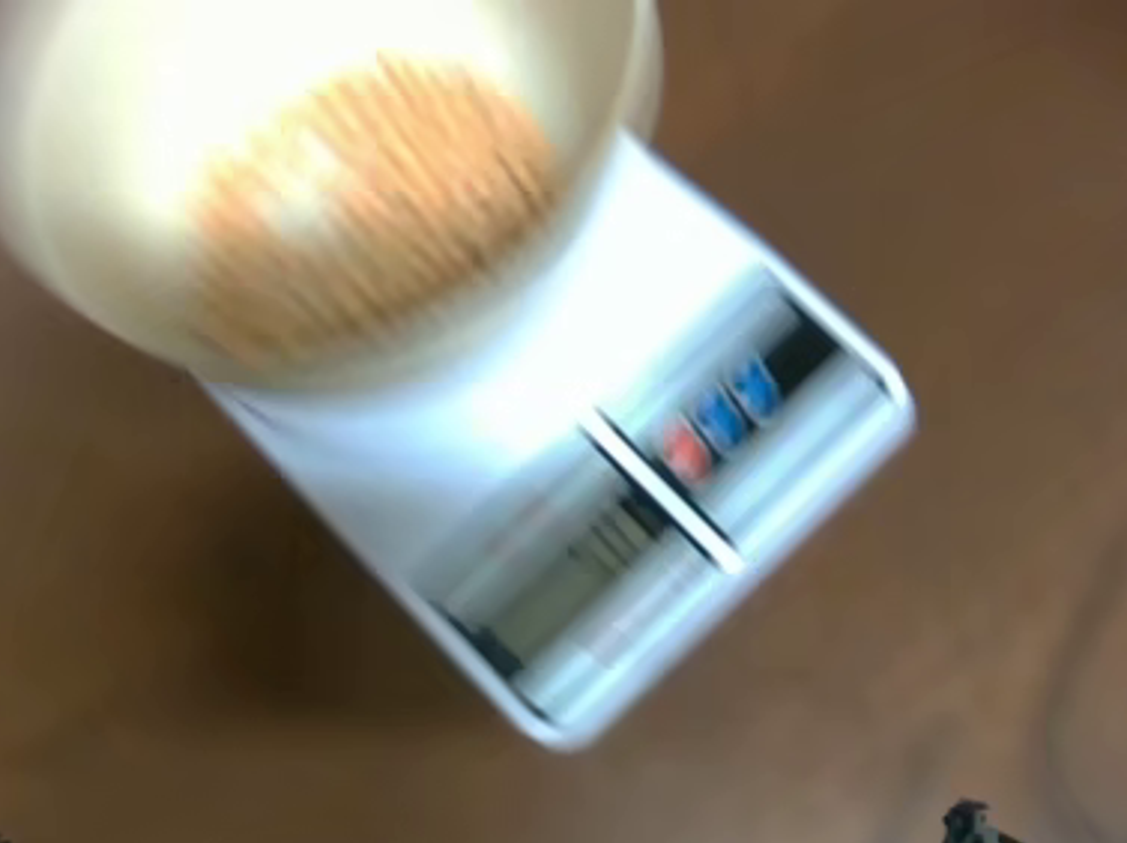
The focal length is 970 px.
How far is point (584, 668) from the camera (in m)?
0.277
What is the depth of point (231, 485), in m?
0.324
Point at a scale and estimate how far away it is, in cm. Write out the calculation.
Location: (569, 491)
Edge pixels: (380, 582), (753, 237)
Size in the image = √((753 - 380)² + (582 - 237)²) = 508 px
Physical size ≈ 15.6 cm
Depth = focal length · physical size / size in the image = 970 · 15.6 / 508 = 29.8 cm
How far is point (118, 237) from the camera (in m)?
0.290
